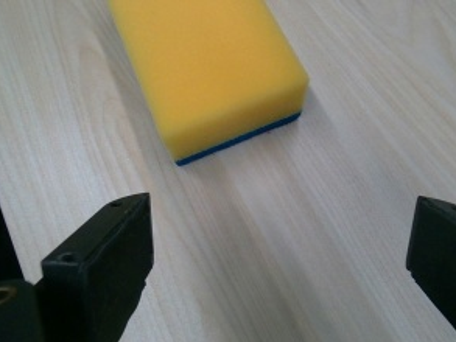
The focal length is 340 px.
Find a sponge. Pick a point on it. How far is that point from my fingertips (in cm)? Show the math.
Where the fingertips would meet: pixel (273, 206), depth ≈ 11.2 cm
Sponge: pixel (206, 66), depth ≈ 14.7 cm
Forward = object depth - fingertip depth = 14.7 - 11.2 = 3.5 cm
Right of the fingertips ≈ -2.6 cm
Down from the fingertips ≈ -5.9 cm
Total distance = √(forward² + right² + down²) = √(3.5² + (-2.6)² + (-5.9)²) = 7.3 cm
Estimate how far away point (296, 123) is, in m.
0.177
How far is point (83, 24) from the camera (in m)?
0.197
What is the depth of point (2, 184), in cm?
17.0
